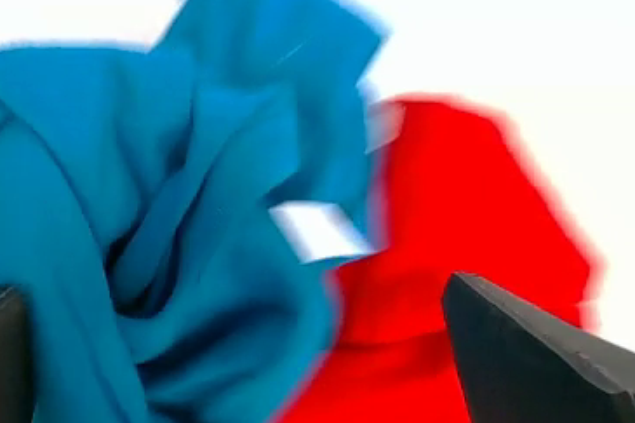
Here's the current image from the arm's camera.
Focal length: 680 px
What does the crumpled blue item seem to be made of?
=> It seems to be made of soft fabric.
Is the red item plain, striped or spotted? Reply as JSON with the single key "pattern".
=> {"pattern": "plain"}
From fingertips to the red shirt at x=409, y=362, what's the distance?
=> My estimate: 6.3 in.
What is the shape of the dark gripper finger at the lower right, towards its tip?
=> It is wedge-like, narrowing towards its tip.
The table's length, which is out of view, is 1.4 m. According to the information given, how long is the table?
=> The table is 1.4 m long.
